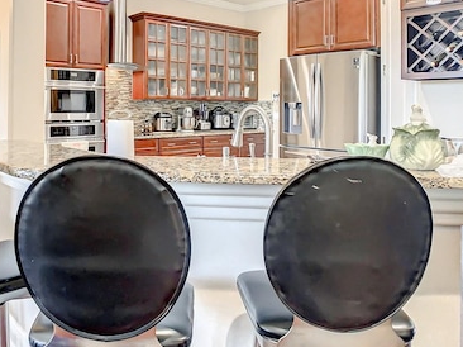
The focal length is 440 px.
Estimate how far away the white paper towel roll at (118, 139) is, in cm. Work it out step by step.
Edges: (120, 119), (120, 157)
True span ≈ 13.4 cm
Span in pixels = 157 − 119 = 38 px
Distance from the camera = focal length × true span ÷ span in pixels = 440 × 13.4 ÷ 38 = 155.2 cm
